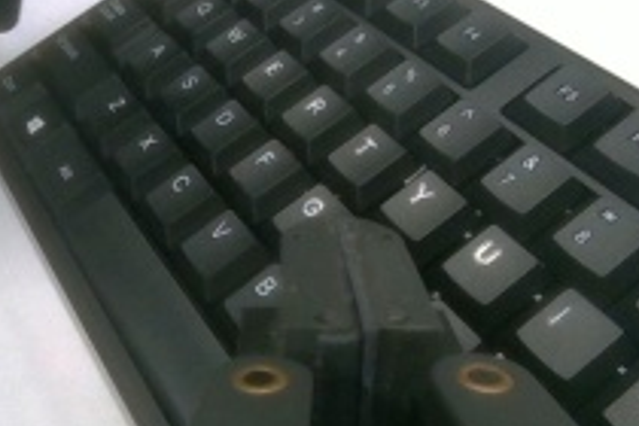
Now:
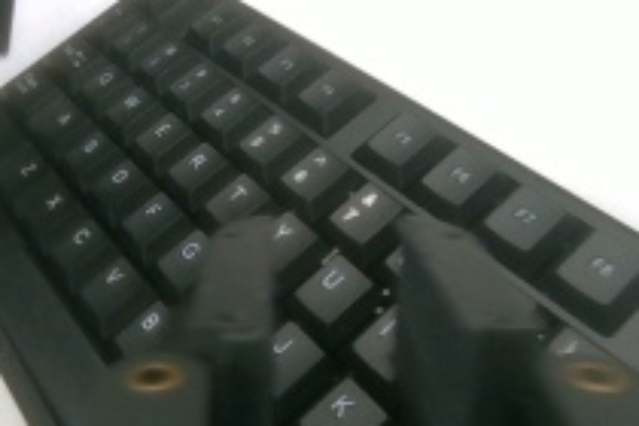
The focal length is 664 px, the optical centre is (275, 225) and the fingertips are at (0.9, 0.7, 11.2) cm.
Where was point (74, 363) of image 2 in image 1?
[174, 328]
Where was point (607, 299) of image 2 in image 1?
out of view
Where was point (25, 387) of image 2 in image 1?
[113, 348]
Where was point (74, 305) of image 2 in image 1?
[173, 262]
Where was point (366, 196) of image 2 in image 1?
[526, 159]
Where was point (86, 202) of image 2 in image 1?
[185, 145]
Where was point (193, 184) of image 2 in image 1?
[311, 132]
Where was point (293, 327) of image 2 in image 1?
[438, 305]
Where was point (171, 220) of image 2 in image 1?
[287, 172]
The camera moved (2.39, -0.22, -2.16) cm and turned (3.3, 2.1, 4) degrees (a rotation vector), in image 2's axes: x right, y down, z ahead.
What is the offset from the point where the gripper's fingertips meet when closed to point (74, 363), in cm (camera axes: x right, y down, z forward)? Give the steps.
In image 1: (174, 328)
Lens distortion: small
Corrected for the turn = (174, 328) rotated by (-3.3, -2.1, -4) degrees = (157, 376)
Disparity in x = 157 - 74 = 83 px
Pixels from centre = 157 - 275 = -118 px
Depth = (focal length * move right - pixels from centre * move ahead) / disparity = (664 * 2.39 - (-118) * (-2.16)) / 83 = (1586.96 - 254.88) / 83 = 1332.08 / 83 = 16.0 cm
Right of the camera = (x - centre x) * depth / focal length = (74 - 275) * 16.0 / 664 = -4.8 cm
Down from the camera = (y - centre y) * depth / focal length = (363 - 225) * 16.0 / 664 = 3.3 cm
Offset = (right, down, depth) - fingertips = (-4.8, 3.3, 16.0) - (0.9, 0.7, 11.2) = (-5.7, 2.6, 4.8) cm
Would closing now pinch that exact spot? no
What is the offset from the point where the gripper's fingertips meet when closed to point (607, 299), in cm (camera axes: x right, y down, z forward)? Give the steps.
In image 1: out of view, so can't triangulate
Depth ~ 13.0 cm
Right of the camera = (x - centre x) * depth / focal length = (607 - 275) * 13.0 / 664 = 6.5 cm
Down from the camera = (y - centre y) * depth / focal length = (299 - 225) * 13.0 / 664 = 1.4 cm
Offset = (right, down, depth) - fingertips = (6.5, 1.4, 13.0) - (0.9, 0.7, 11.2) = (5.6, 0.7, 1.8) cm
Would closing now pinch that exact spot? no
